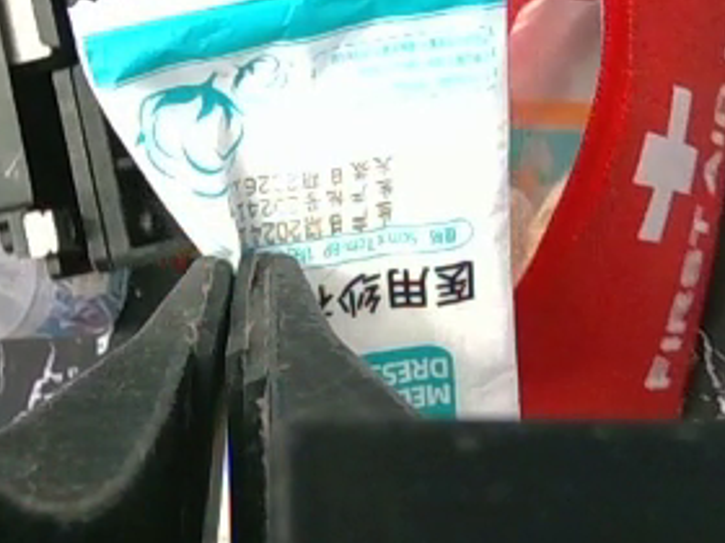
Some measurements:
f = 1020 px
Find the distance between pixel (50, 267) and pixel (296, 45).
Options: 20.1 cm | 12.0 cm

12.0 cm

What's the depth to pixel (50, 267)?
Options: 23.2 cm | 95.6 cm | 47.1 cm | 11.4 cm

23.2 cm

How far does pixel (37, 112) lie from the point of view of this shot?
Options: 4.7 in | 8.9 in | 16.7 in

8.9 in

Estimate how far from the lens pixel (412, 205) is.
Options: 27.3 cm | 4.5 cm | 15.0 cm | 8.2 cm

15.0 cm

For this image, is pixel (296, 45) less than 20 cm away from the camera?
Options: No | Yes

Yes

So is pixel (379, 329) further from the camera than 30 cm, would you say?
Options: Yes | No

No

